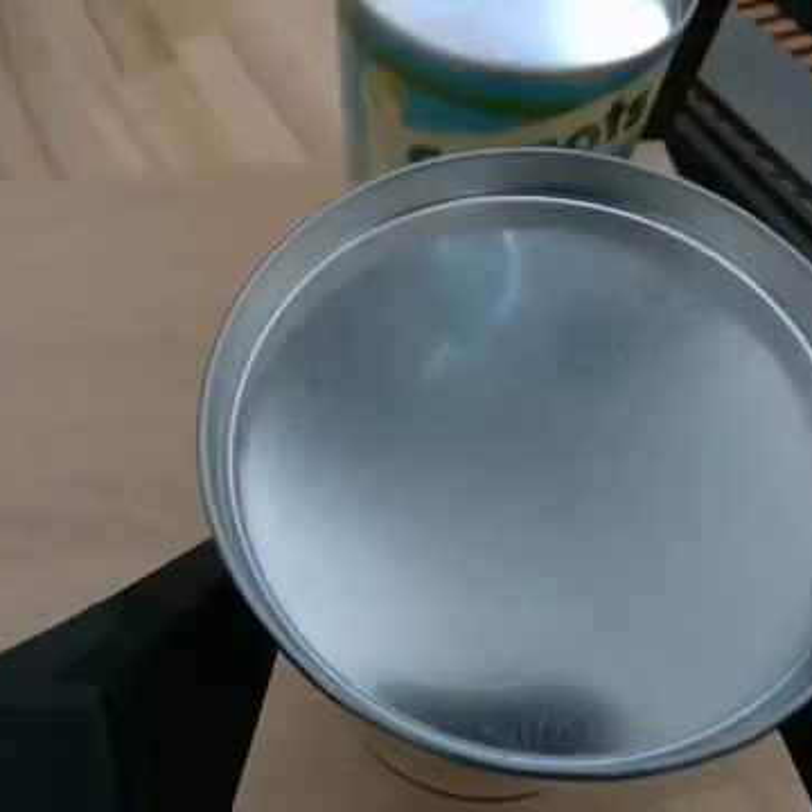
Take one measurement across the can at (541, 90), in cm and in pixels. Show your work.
Real span ≈ 5.9 cm
Edge pixels: (343, 90), (655, 90)
Span in pixels = 655 − 343 = 312 px
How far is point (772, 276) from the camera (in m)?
0.096
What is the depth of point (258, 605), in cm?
7.3
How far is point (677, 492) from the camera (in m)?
0.086
